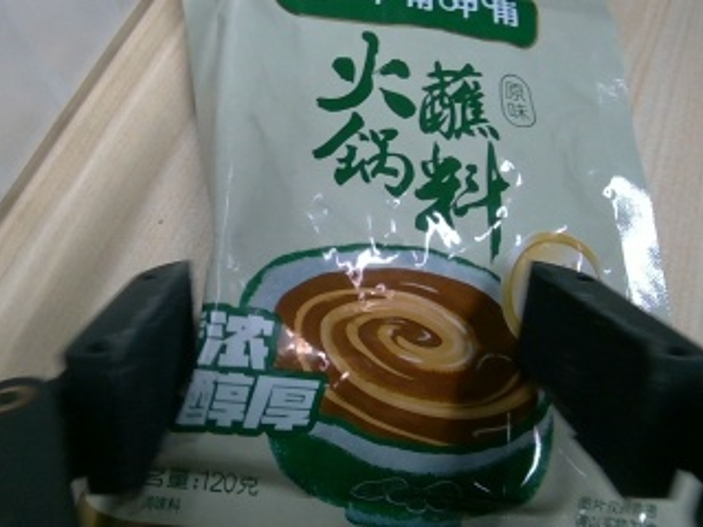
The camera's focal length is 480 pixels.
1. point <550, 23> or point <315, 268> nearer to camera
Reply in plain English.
Point <315, 268> sits closer.
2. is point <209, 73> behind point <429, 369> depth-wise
yes
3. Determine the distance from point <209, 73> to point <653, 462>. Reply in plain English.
roughly 12.3 cm
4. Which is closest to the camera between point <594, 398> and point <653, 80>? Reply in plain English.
The nearer one is point <594, 398>.
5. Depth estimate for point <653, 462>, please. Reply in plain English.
That's 6.6 cm.
